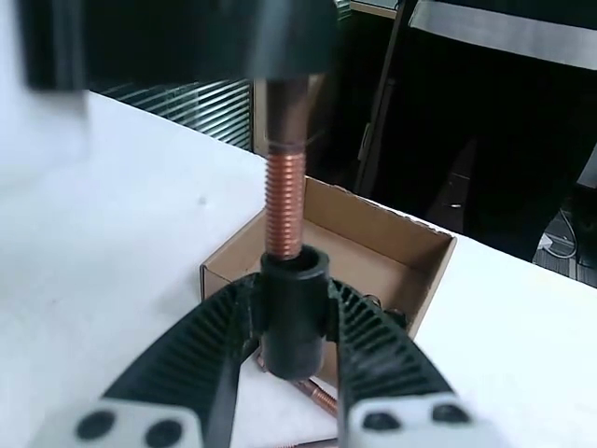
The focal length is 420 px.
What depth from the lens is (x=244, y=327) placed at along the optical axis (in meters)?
0.12

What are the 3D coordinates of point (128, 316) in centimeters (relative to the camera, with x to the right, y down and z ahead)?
(-13.7, 7.1, 32.4)

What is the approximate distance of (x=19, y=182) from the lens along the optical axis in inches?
17.13

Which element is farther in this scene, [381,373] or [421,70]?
[421,70]

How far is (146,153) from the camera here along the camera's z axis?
0.51m

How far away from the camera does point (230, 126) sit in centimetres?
117.7

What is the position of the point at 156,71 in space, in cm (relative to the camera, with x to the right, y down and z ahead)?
(-2.5, -2.5, 6.9)

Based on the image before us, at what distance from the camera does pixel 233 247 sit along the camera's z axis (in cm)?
33.2

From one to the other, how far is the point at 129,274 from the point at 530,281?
370 millimetres

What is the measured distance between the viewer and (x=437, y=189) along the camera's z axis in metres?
0.99

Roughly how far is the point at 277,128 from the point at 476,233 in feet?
3.12

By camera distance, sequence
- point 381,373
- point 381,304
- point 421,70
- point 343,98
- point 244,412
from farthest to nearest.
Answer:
point 343,98 > point 421,70 > point 381,304 > point 244,412 > point 381,373

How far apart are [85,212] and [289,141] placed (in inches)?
14.80

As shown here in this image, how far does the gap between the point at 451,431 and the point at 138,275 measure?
12.98 inches

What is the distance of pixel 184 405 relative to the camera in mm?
82

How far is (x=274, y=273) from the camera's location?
0.12 m

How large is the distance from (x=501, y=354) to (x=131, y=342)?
0.29 meters

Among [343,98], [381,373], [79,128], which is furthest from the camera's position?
[343,98]

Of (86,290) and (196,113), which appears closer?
(86,290)

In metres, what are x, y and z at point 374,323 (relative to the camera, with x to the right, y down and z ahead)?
(0.017, 0.026, 0.108)

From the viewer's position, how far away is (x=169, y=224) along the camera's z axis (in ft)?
1.35

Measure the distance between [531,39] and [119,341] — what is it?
0.70 meters

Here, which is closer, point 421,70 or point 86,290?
point 86,290
